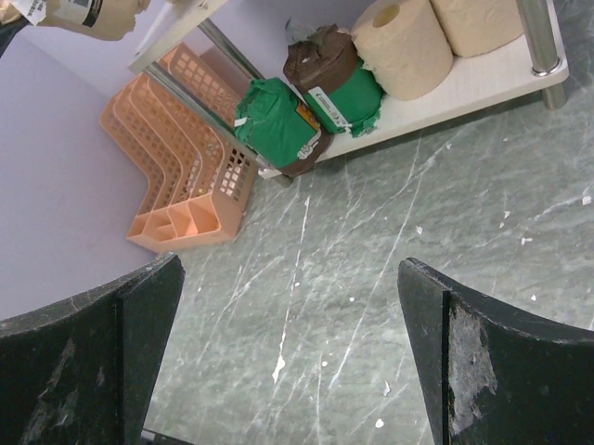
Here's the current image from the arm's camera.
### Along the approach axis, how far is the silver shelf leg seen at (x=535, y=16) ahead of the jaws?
31.6 centimeters ahead.

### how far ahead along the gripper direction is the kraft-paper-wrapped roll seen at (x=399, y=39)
39.7 centimeters more.

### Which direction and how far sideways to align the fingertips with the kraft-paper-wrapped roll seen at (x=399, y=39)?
Something like 12.5 centimeters right.

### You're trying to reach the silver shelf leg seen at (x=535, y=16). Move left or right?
Easy: right.

